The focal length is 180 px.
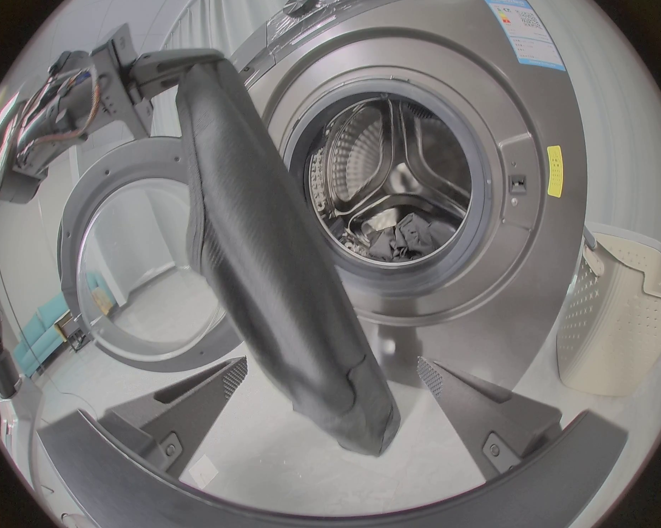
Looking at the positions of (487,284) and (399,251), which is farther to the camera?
(399,251)

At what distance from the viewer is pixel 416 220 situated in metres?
0.402

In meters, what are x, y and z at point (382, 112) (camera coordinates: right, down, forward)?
(0.142, -0.413, 0.404)

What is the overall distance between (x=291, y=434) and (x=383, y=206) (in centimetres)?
67.9

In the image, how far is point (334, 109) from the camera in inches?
8.68

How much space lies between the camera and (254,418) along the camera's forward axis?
40.4cm

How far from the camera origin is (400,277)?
0.304 metres

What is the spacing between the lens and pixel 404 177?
17.91 inches

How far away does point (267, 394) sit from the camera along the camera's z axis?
475 mm

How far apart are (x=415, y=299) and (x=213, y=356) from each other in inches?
15.74

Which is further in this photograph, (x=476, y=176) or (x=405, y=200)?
(x=405, y=200)

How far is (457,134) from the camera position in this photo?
6.09 inches

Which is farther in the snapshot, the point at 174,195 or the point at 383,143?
the point at 383,143

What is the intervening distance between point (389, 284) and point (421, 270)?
6.0 centimetres

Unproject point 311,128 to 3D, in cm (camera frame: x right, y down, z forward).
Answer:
(-3.0, -21.3, 25.0)

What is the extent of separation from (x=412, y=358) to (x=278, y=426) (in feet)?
1.267

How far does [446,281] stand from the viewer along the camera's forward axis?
241 millimetres

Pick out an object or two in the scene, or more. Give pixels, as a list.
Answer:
- garment (272, 263)
